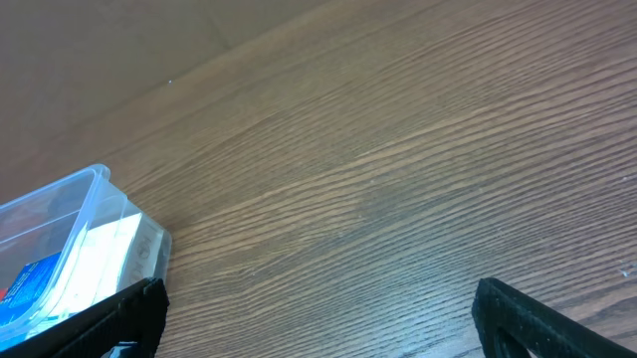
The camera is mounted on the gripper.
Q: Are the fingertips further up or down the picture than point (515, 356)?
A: up
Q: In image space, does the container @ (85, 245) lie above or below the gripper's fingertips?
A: above
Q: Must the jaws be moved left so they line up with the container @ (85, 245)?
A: yes
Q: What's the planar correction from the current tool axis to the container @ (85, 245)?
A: left 8 in, down 4 in
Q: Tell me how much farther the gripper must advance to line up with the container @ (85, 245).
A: around 7 in
